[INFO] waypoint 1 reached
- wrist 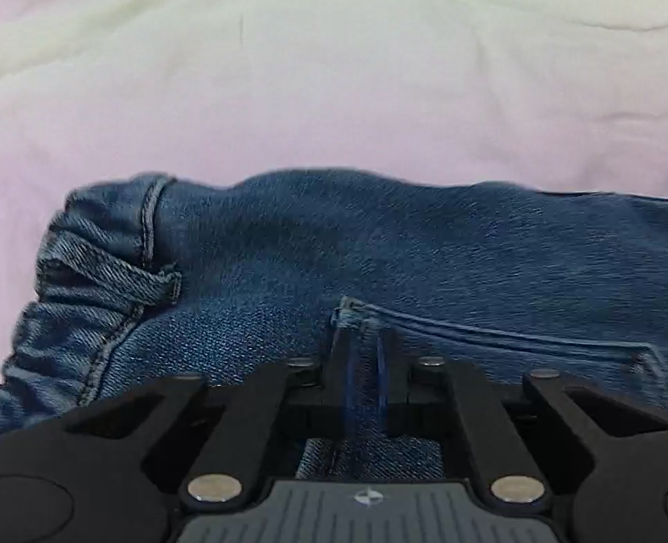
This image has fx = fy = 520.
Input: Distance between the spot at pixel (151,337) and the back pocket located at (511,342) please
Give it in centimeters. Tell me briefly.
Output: I'd say 11.0 cm.
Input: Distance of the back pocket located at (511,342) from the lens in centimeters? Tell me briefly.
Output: About 15.2 cm.
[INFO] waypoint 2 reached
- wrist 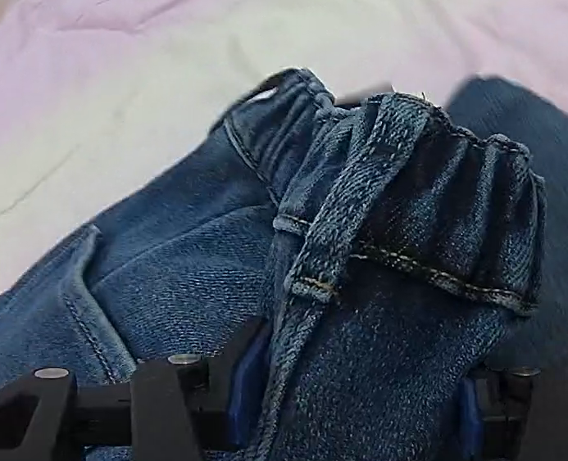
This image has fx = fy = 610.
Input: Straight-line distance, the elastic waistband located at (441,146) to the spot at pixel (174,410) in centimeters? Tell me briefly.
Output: Just about 9.0 cm.
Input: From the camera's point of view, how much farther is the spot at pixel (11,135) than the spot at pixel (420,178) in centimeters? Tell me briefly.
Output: by 37.5 cm
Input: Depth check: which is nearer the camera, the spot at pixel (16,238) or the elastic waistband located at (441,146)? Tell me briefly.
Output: The elastic waistband located at (441,146) is closest.
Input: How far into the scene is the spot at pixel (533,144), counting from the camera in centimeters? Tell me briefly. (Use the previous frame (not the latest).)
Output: Roughly 22.3 cm.
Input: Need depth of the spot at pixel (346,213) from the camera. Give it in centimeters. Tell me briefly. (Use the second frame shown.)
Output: Depth: 13.4 cm.
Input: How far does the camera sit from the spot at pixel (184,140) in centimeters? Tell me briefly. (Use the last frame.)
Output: The spot at pixel (184,140) sits about 39.9 cm away.
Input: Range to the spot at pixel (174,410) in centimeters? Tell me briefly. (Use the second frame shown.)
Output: I'd estimate 8.8 cm.
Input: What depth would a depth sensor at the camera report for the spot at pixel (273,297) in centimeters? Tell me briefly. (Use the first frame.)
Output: 15.6 cm, roughly.
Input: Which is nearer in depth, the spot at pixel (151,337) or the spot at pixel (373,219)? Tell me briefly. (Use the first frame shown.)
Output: That would be the spot at pixel (151,337).
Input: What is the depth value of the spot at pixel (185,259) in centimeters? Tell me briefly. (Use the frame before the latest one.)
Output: Maybe 16.3 cm.
